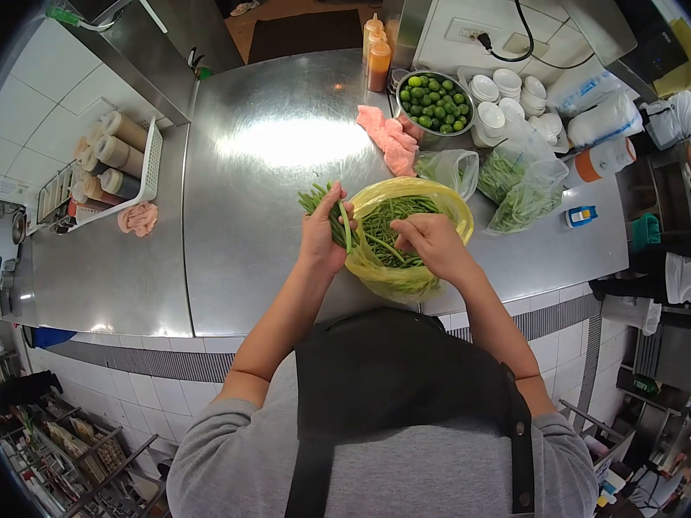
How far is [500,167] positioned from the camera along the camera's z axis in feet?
1.617

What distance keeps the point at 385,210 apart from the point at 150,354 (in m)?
1.991

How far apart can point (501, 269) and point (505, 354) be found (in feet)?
1.089

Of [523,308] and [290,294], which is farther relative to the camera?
[523,308]

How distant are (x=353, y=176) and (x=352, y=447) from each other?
0.527 m

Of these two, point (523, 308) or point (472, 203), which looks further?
point (523, 308)

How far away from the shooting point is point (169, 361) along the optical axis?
4.933 feet

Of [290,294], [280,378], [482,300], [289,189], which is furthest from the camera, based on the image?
[289,189]

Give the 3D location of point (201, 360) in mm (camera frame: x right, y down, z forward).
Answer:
(-980, 675, 1510)

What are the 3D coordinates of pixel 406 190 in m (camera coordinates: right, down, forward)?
(0.104, -0.119, 0.443)

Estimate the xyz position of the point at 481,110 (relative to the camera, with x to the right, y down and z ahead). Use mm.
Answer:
(312, -348, 489)

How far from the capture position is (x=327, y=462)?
0.535 feet

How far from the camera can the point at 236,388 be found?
12.51 inches

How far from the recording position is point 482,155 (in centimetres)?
56.0

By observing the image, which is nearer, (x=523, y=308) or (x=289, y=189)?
(x=289, y=189)

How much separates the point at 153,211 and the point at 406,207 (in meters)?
0.642

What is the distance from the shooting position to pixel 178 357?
1.502 m

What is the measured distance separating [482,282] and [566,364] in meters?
1.963

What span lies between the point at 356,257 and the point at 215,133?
502 mm

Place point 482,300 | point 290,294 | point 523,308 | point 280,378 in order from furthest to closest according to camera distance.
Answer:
1. point 523,308
2. point 290,294
3. point 482,300
4. point 280,378

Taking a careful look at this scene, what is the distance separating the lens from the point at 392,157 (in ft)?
1.762

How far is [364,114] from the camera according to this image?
1.802ft

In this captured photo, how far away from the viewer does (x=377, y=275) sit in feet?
1.452
